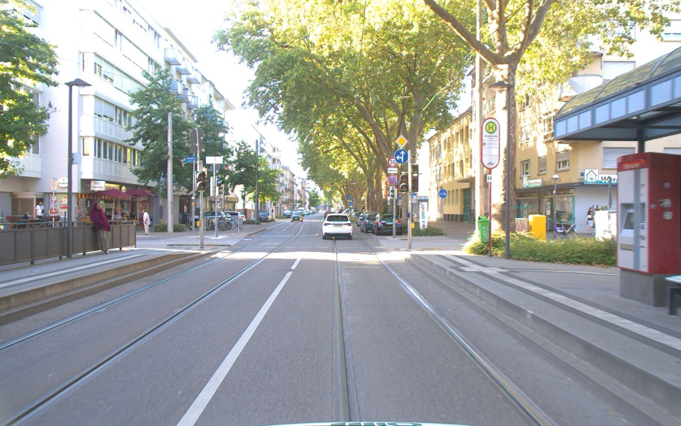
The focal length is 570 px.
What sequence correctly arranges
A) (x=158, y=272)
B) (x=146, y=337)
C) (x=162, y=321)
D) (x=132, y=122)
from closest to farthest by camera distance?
(x=146, y=337) < (x=162, y=321) < (x=158, y=272) < (x=132, y=122)

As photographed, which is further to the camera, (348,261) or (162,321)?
(348,261)

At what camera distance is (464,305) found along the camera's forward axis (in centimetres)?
946

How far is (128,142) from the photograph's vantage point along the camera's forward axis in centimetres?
4094

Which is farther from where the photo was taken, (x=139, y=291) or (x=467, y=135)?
(x=467, y=135)

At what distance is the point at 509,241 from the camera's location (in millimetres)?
16929

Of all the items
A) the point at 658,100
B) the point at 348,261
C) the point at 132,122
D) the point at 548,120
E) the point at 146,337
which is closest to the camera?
the point at 658,100

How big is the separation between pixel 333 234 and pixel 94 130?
61.0ft

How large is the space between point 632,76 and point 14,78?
21253 mm

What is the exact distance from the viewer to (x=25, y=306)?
860cm

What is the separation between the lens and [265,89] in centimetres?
4153

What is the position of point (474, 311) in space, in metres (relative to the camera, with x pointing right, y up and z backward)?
(2.01, -1.52, -8.95)

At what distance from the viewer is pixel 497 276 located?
36.4 ft

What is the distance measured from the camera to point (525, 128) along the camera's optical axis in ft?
158

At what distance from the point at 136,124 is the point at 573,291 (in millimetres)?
43809

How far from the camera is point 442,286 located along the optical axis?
38.7ft

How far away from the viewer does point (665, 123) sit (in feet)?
27.0

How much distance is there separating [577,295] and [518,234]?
380 inches

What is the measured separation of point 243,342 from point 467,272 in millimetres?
5971

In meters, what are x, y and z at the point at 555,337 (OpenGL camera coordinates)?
(2.31, -1.34, -6.34)

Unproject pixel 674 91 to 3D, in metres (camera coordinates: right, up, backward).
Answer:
(3.26, 1.12, -5.70)

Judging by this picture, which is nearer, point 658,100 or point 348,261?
point 658,100

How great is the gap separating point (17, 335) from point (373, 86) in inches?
1103
